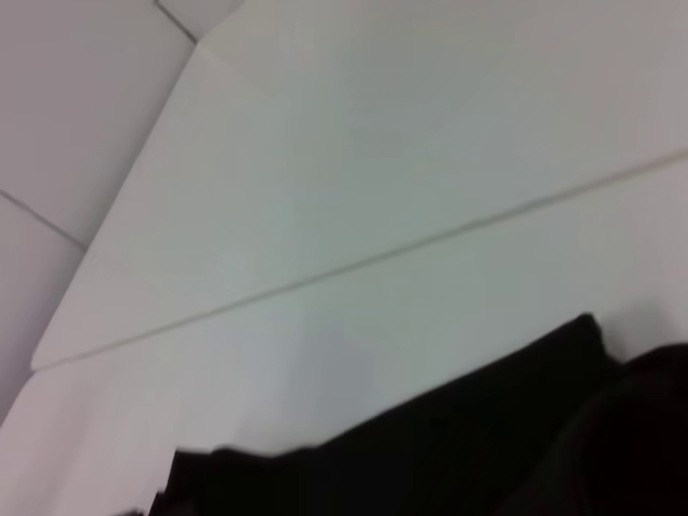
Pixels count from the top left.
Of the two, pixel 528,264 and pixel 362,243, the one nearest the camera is pixel 528,264.
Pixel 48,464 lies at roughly 53.9 cm from the camera.
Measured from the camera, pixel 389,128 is 49.4 cm away.
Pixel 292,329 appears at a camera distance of 42.4 cm.
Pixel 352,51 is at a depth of 62.6 cm.
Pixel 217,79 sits 86.7 cm from the camera.
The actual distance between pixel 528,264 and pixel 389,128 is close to 20.7 cm.
